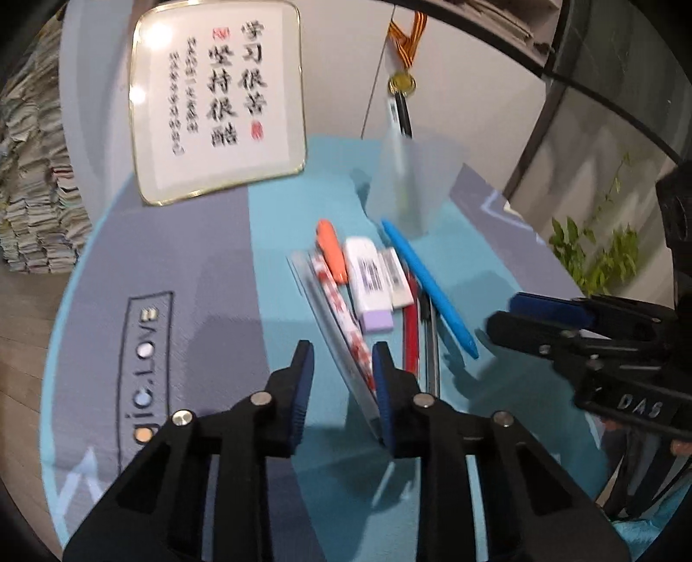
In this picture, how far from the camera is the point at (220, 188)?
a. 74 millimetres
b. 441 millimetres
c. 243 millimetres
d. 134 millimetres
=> c
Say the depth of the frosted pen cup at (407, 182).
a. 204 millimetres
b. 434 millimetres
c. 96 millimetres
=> a
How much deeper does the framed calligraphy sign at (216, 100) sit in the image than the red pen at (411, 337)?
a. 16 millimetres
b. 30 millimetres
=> b
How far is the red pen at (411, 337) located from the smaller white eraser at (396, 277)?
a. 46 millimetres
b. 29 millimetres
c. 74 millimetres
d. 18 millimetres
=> a
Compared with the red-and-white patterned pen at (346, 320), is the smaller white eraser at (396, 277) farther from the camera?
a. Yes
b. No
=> a
